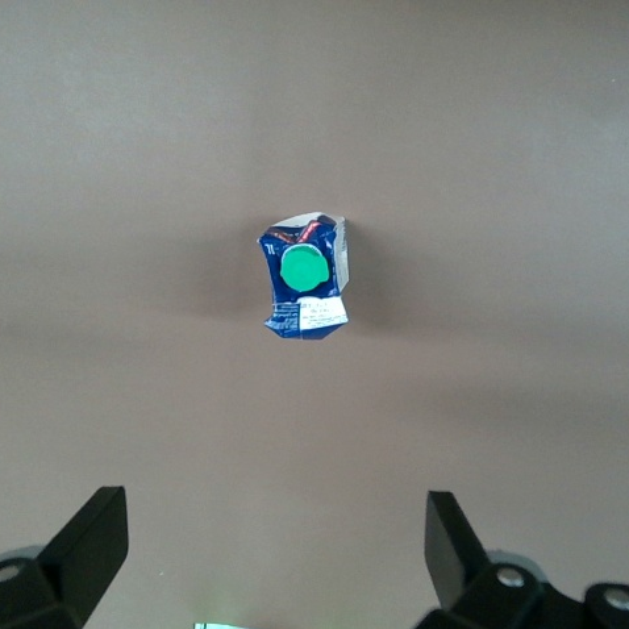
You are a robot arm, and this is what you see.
side-to-side offset of the green cap from fingertips
Report lengths in millimeters.
Answer:
right 5
How far forward of the tool tip is the green cap, along the tool axis? Report lengths in millimeters. Leave out the unit.
Answer:
212
